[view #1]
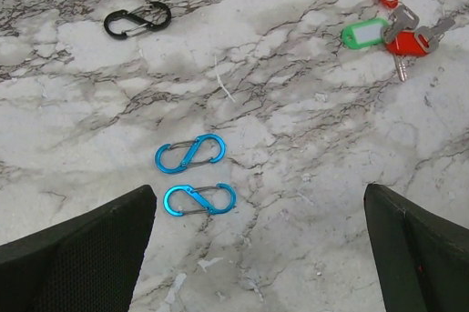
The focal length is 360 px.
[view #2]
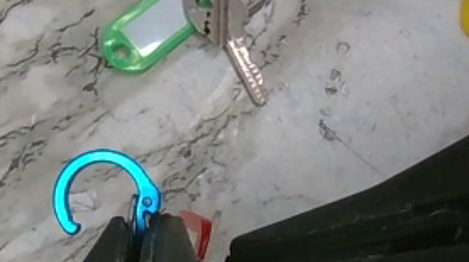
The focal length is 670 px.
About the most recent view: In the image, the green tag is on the left.
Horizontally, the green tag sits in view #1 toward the right.
